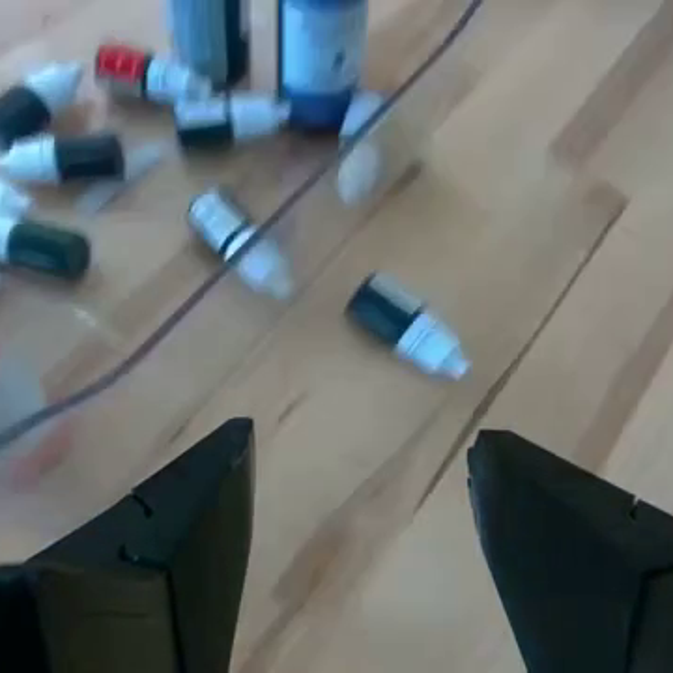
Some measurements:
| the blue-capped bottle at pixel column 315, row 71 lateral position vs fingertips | left 0.010 metres |
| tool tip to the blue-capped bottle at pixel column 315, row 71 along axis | 0.159 metres |
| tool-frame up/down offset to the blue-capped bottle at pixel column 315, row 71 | up 0.074 metres |
